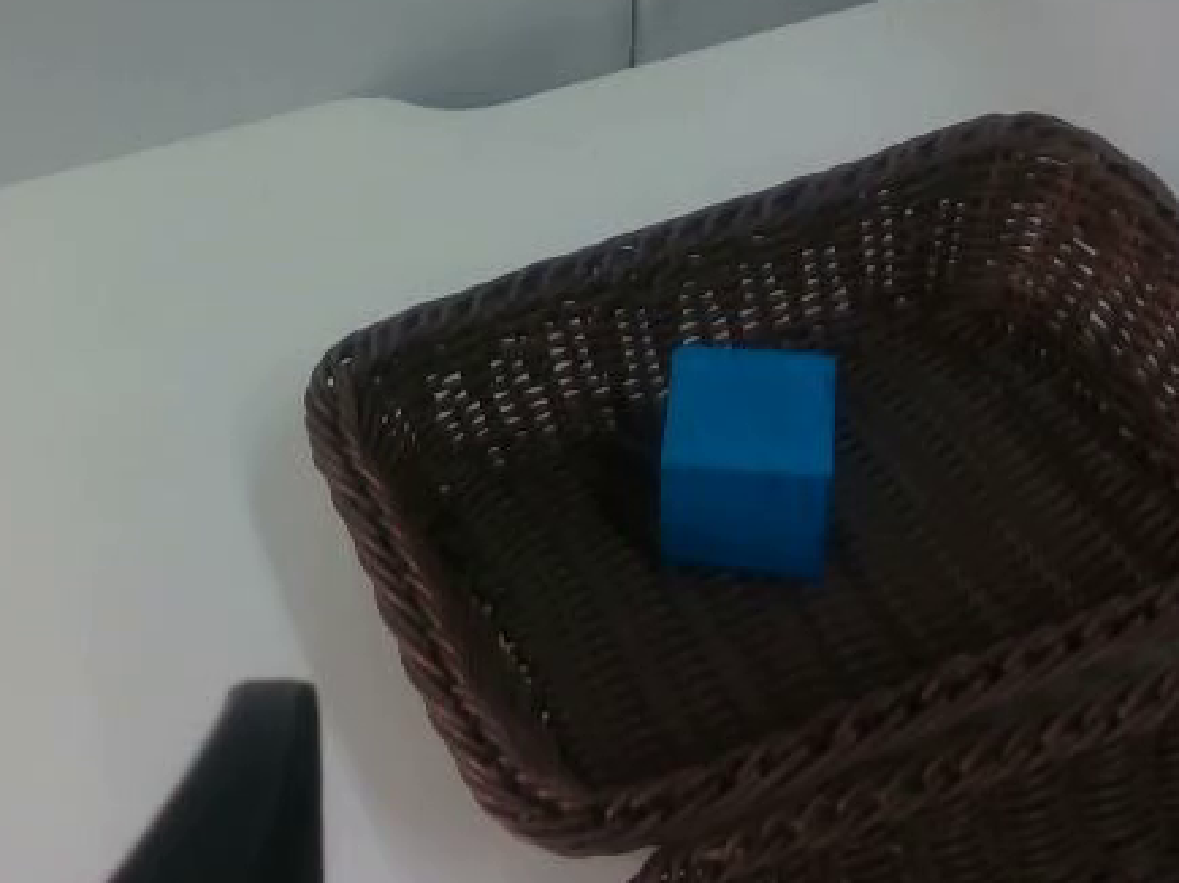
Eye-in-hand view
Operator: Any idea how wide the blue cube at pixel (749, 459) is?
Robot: Best guess: 4.9 cm.
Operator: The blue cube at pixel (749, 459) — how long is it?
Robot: Around 7.0 cm, longest side.
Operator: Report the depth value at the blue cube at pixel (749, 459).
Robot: The depth is 49.0 cm.
